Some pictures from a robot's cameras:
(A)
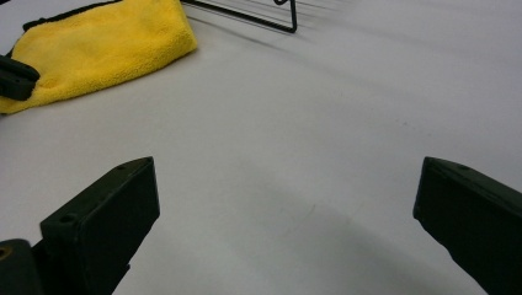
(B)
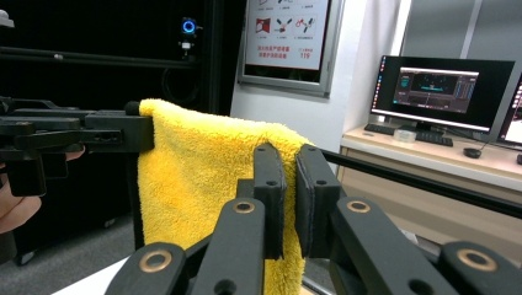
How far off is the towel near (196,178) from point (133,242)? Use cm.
I'd say 170.7 centimetres.
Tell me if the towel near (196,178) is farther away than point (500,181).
no
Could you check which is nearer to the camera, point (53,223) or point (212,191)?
Pretty sure it's point (212,191).
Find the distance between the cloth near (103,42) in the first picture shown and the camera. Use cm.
Somewhere near 26.5 centimetres.
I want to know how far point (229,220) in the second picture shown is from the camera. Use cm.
Approximately 6.5 centimetres.
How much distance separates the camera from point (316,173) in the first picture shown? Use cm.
That's 15.7 centimetres.
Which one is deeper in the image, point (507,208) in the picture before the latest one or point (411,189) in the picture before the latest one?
The farther one is point (411,189) in the picture before the latest one.
